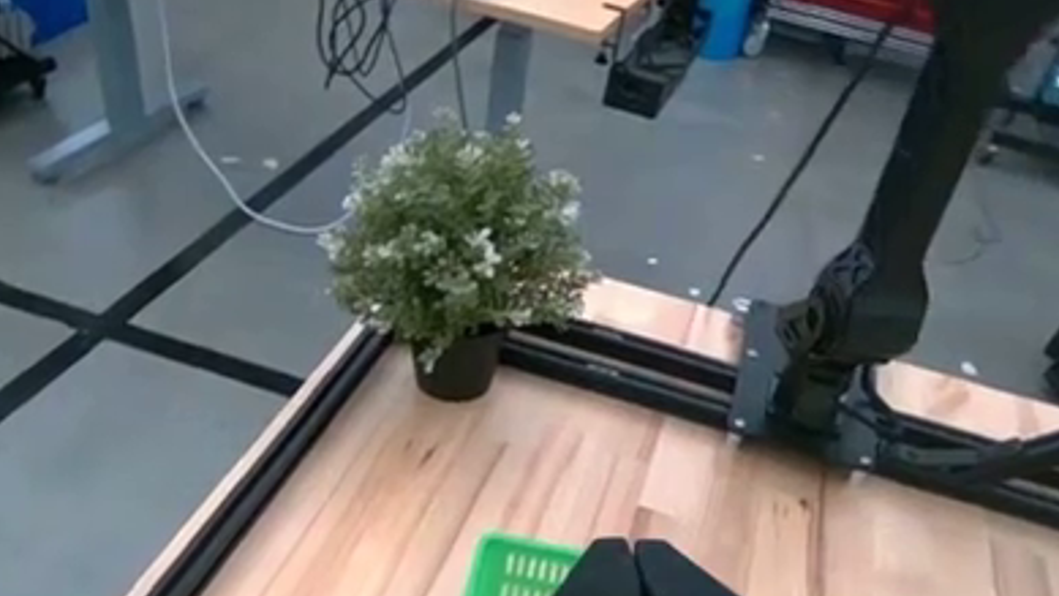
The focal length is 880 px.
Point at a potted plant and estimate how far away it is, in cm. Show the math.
Position in the image: (458, 259)
Opposite edges: (376, 325), (539, 172)
Size in pixels = √((539 - 376)² + (325 - 172)²) = 224 px
Real size ≈ 16.3 cm
Depth = focal length × real size / size in pixels = 880 × 16.3 / 224 = 64.0 cm
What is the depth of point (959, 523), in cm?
72.3
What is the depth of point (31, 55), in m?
2.82
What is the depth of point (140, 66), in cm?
263.2
